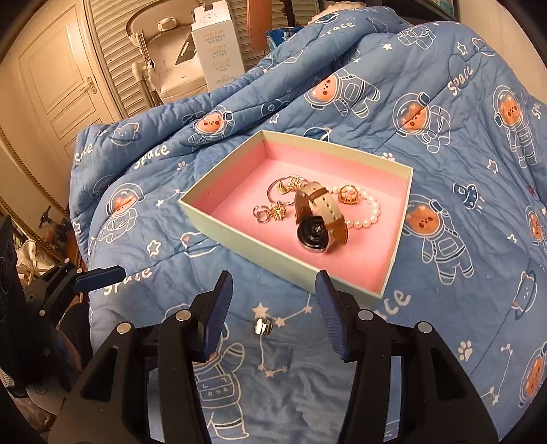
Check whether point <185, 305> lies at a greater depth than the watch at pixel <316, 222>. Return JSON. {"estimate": false}
